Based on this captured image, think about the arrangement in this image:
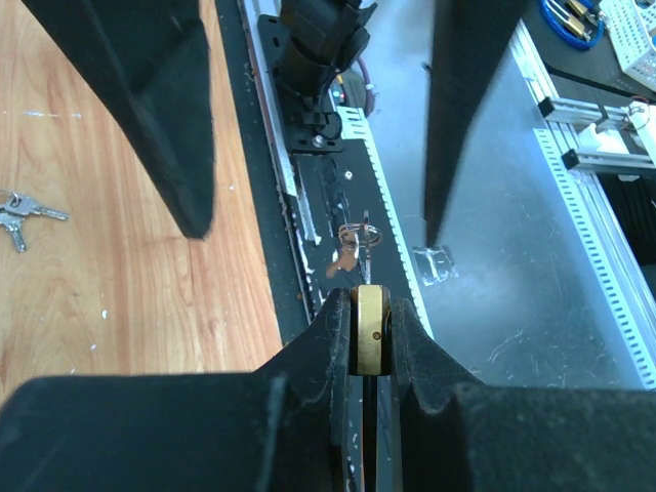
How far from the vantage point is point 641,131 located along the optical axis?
828 mm

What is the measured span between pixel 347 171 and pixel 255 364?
0.800ft

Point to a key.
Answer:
(368, 270)

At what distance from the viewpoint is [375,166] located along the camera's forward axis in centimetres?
54.2

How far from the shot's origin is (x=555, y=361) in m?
0.528

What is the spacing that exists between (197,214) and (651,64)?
1273mm

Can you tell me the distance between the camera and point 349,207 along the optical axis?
49.8 cm

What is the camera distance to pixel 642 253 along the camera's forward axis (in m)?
0.826

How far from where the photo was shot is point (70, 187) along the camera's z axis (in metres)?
0.398

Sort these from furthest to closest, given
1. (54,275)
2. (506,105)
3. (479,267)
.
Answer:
(506,105)
(479,267)
(54,275)

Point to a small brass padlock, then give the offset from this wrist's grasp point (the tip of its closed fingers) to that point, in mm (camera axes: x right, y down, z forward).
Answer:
[371,330], offset (-3, 3, -30)

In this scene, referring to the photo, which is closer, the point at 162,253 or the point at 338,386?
the point at 338,386

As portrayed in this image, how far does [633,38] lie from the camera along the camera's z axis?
1015 mm

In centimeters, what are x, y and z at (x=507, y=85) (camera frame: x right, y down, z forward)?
(31.3, -28.0, 74.3)

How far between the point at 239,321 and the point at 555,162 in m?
0.588

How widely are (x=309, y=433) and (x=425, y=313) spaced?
17.70 inches

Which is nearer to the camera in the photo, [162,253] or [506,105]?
[162,253]

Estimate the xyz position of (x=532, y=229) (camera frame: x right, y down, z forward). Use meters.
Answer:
(0.296, -0.025, 0.613)

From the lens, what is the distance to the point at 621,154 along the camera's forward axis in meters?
0.757
